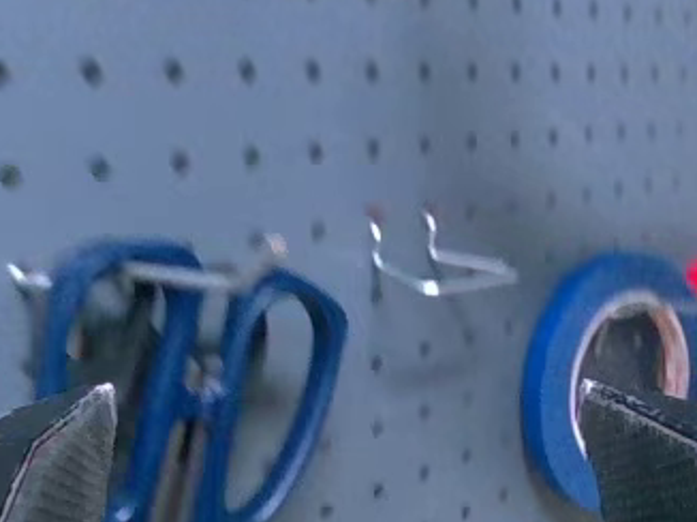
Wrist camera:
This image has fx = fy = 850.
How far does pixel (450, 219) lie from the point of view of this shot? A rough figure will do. Maybe 31 centimeters.
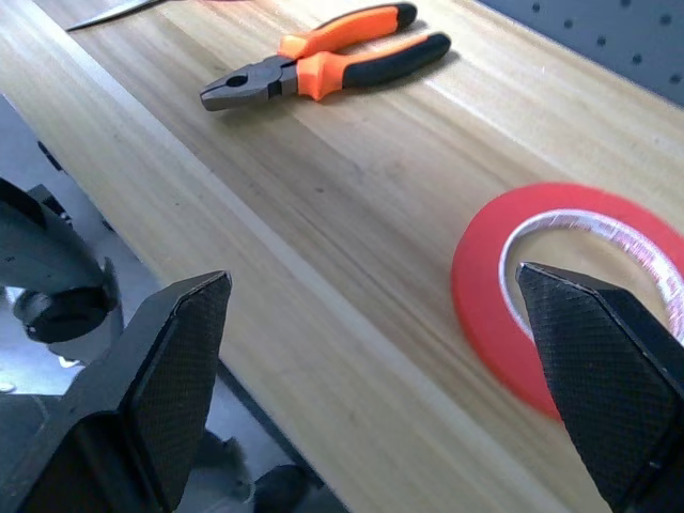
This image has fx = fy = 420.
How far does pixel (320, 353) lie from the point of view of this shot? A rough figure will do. Maybe 17 centimeters.
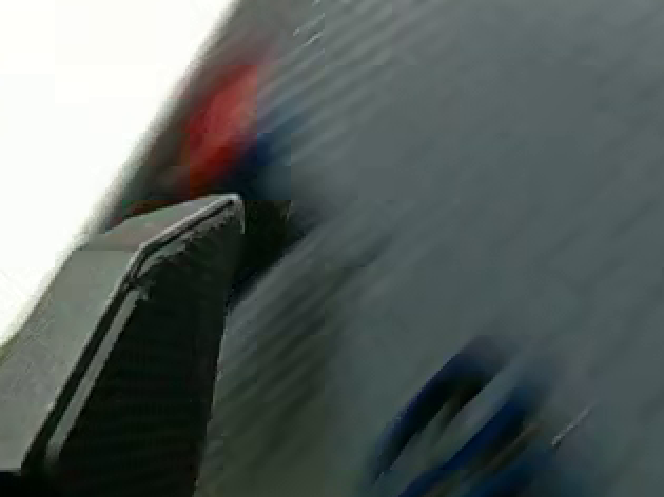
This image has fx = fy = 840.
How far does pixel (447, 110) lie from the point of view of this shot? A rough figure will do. Maybe 37 centimeters.
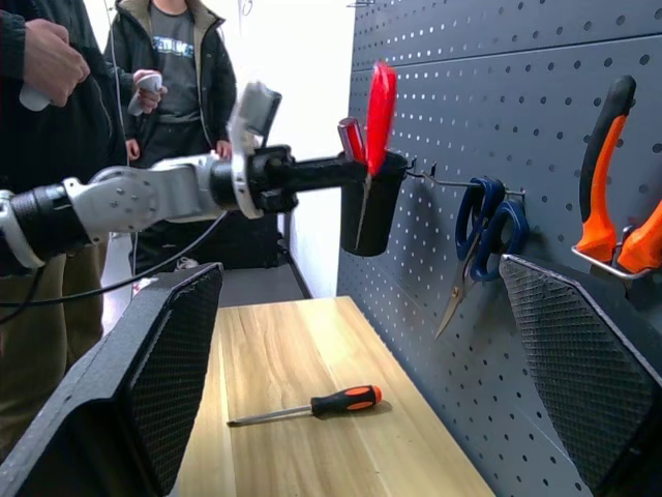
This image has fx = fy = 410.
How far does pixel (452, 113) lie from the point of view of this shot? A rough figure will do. Maybe 41 centimeters.
